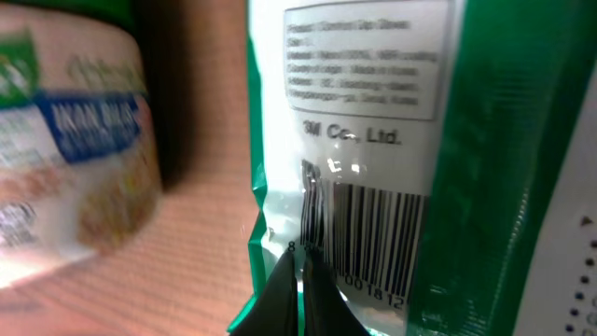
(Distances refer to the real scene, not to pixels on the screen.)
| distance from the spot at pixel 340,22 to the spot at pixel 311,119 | 23 millimeters |
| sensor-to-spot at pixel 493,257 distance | 72 millimeters |
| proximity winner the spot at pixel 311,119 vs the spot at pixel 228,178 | The spot at pixel 311,119 |
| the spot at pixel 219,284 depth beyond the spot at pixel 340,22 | 47 millimeters |
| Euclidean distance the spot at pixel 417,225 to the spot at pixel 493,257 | 19 millimeters |
